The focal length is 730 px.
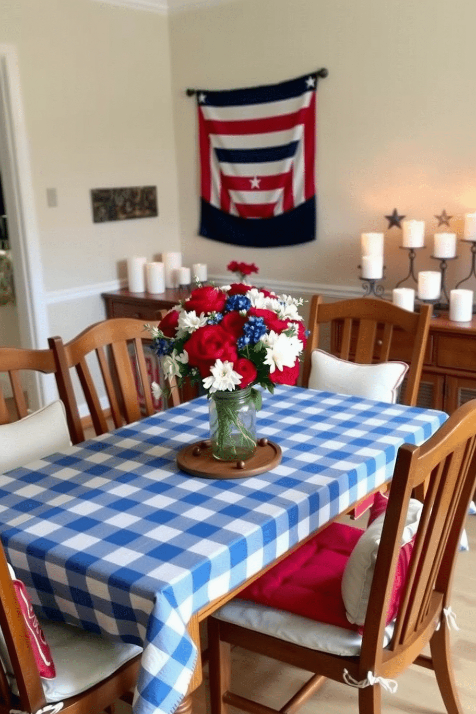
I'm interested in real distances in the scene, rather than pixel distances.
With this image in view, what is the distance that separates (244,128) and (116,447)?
275 cm

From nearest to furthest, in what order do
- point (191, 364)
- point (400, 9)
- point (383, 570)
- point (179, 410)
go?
point (383, 570) < point (191, 364) < point (179, 410) < point (400, 9)

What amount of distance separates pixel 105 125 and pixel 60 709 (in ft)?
11.6

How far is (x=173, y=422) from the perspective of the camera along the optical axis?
226 centimetres

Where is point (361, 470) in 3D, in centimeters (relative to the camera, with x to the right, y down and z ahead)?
(31, 28, 184)

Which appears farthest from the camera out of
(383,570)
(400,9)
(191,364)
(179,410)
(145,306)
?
(145,306)

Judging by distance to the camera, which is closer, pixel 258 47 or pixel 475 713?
pixel 475 713

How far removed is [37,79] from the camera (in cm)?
388

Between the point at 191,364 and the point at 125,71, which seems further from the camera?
the point at 125,71

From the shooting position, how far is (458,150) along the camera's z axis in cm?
352

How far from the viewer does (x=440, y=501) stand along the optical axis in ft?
4.80

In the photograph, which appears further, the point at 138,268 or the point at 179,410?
the point at 138,268

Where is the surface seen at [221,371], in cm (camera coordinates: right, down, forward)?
(-4, 3, 169)

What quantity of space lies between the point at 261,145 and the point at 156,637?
3.39 m

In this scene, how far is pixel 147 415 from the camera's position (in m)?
3.04

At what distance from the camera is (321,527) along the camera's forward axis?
1.74m

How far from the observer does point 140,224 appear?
4.58 m

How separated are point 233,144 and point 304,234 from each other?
28.6 inches

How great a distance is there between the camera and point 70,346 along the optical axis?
2.36 meters

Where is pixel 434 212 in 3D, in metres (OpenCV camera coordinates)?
(0.98, -0.72, 3.67)

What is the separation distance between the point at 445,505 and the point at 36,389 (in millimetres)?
3083

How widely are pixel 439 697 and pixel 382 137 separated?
2.68m

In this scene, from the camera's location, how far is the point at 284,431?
2.12 m
